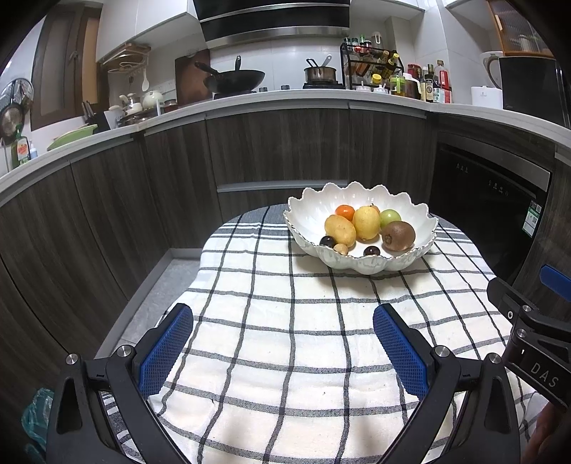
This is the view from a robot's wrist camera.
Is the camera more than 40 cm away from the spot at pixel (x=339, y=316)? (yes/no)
no
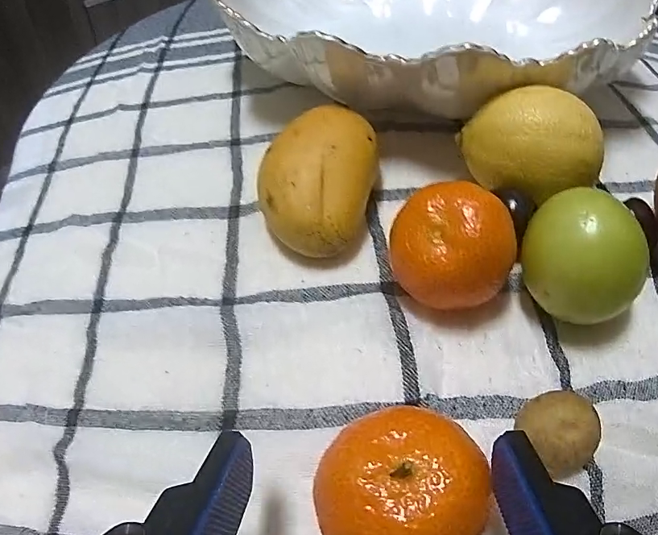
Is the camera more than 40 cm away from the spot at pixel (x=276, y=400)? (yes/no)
no
